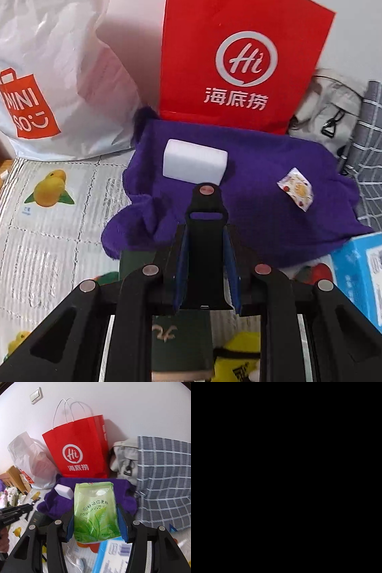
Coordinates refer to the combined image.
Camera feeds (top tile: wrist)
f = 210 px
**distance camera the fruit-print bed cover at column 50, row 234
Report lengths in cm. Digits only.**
20.9

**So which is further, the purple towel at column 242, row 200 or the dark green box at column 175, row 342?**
purple towel

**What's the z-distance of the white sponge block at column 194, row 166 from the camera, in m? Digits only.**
0.270

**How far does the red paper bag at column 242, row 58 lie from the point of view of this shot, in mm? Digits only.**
241

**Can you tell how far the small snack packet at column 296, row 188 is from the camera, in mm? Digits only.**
310

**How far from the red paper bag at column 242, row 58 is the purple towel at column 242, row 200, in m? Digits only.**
0.198

